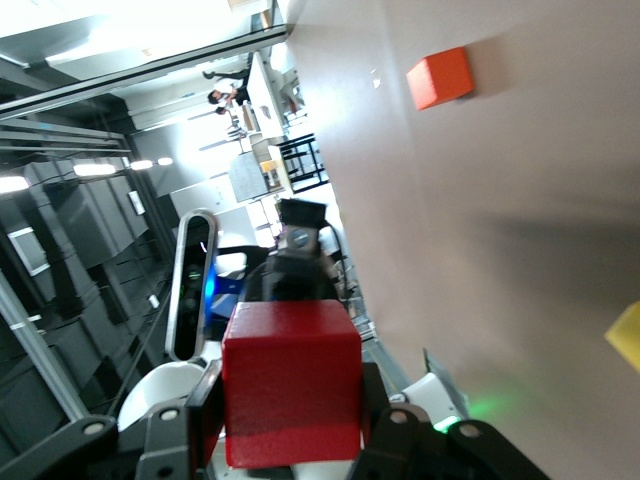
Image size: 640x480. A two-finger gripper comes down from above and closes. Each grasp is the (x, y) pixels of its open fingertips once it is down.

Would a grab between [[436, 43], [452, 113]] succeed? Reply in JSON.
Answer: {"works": true}

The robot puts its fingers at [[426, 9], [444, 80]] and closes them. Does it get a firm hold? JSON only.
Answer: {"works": false, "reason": "finger_hits_object"}

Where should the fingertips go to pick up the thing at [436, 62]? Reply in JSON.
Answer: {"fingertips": [[436, 47], [451, 110]]}

